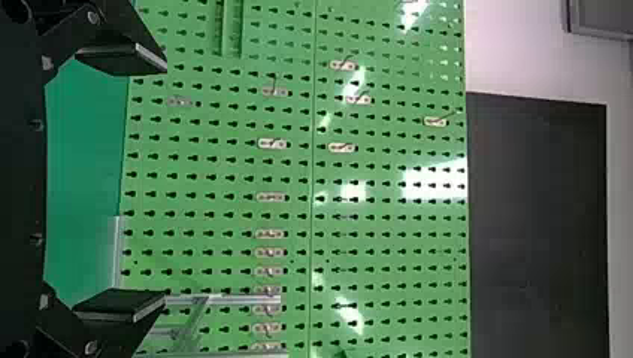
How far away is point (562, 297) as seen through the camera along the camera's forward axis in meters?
1.133

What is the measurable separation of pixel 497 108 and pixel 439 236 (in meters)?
0.527

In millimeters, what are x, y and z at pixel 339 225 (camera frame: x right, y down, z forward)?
(69, 128, 921)

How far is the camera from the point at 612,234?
1253mm

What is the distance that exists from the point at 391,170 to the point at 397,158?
0.138 ft

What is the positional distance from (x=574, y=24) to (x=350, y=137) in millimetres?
1122

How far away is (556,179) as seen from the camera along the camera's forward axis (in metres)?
1.159

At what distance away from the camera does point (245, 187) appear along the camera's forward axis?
0.881m

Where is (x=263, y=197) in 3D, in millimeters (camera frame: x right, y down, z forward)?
(-143, 45, 887)

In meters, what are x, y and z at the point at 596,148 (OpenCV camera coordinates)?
(1.064, -0.125, 1.208)

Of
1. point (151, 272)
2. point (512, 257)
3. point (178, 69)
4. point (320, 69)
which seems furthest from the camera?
point (512, 257)

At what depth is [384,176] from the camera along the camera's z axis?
95.9cm

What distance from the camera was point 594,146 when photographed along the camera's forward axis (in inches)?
47.50

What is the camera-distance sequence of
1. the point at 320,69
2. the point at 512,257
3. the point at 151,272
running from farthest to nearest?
the point at 512,257 → the point at 320,69 → the point at 151,272

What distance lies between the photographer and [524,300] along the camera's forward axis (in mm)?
1104

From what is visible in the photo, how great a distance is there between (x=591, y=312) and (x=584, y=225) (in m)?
0.311

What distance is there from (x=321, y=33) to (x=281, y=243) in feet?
2.071

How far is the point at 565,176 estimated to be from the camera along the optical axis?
116.9 centimetres

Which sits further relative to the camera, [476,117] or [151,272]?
[476,117]

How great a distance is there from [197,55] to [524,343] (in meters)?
1.397

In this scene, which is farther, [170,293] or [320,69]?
[320,69]

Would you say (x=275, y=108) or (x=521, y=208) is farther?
(x=521, y=208)

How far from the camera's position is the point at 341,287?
90.6 cm
